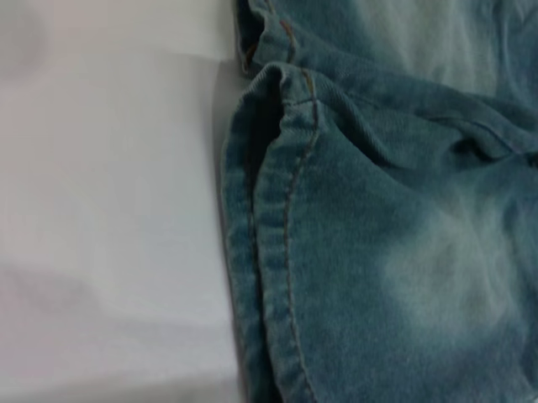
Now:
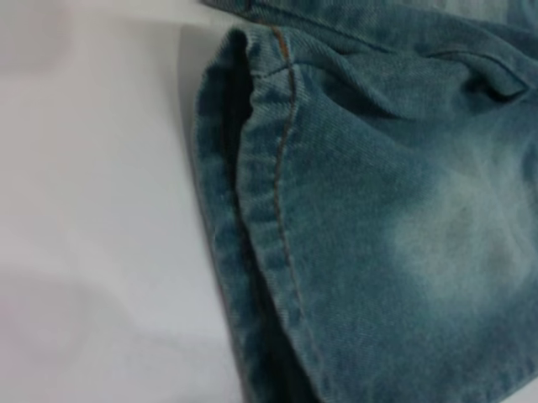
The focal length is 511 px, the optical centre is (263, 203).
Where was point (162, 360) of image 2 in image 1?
[181, 350]
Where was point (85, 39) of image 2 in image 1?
[143, 72]
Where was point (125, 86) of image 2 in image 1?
[171, 113]
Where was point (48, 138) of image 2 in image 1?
[107, 149]
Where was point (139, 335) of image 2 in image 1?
[165, 325]
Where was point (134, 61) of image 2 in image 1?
[179, 93]
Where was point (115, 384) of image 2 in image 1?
[141, 364]
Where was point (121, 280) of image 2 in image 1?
[154, 275]
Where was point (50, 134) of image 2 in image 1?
[109, 146]
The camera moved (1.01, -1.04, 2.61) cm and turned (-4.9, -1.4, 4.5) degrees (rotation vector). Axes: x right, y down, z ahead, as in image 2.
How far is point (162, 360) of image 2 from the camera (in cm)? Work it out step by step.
Same point in image 1: (181, 350)
Lens distortion: small
Corrected for the turn = (181, 350) rotated by (4.9, 1.4, -4.5) degrees = (205, 309)
Disparity in y = 309 - 360 = -51 px
Pixels from centre = 309 - 203 = 106 px
Depth = (focal length * move down - pixels from centre * move ahead) / disparity = (511 * (-1.04) - 106 * 2.61) / (-51) = (-531.44 - 276.66) / (-51) = -808.1 / (-51) = 15.8 cm
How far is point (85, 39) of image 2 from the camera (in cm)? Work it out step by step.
Same point in image 1: (143, 72)
Lens distortion: small
Corrected for the turn = (143, 72) rotated by (4.9, 1.4, -4.5) degrees = (141, 35)
Disparity in x = 141 - 85 = 56 px
Pixels from centre = 141 - 263 = -122 px
Depth = (focal length * move right - pixels from centre * move ahead) / disparity = (511 * 1.01 - (-122) * 2.61) / 56 = (516.11 - (-318.42)) / 56 = 834.53 / 56 = 14.9 cm
